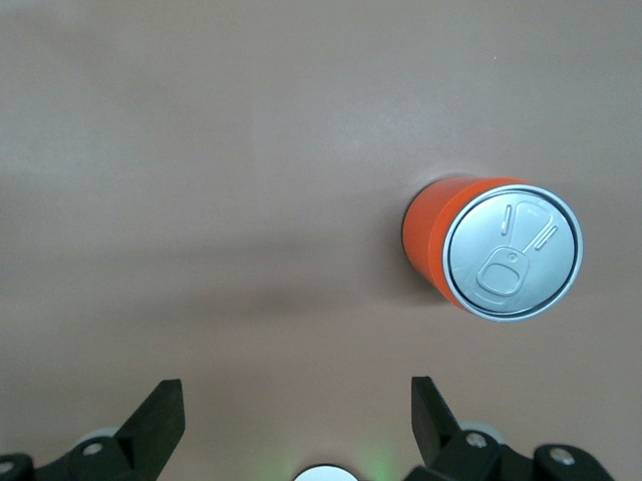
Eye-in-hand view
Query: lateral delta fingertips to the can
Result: Right 22.0cm
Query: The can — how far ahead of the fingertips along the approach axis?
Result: Approx. 29.6cm
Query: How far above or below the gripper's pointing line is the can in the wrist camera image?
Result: Up 2.4cm
